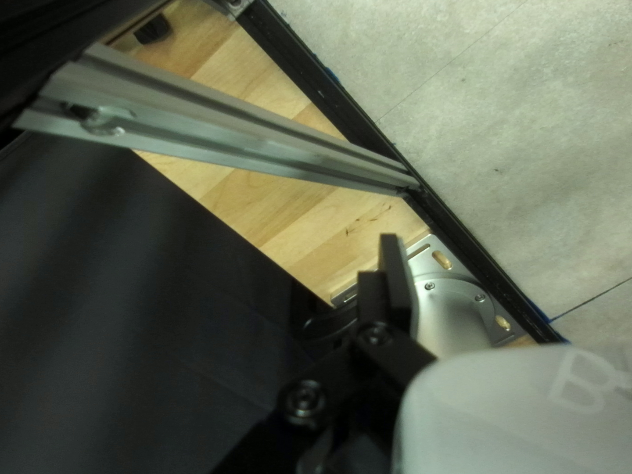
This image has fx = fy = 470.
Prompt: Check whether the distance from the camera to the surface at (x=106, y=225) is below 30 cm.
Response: no

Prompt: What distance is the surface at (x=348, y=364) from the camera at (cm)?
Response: 11 cm

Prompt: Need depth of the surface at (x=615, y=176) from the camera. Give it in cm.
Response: 39 cm

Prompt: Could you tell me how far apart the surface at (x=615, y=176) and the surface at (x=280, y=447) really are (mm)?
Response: 414 mm

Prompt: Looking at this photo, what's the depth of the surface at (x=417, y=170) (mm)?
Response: 393 mm

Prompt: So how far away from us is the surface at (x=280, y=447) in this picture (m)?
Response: 0.09 m

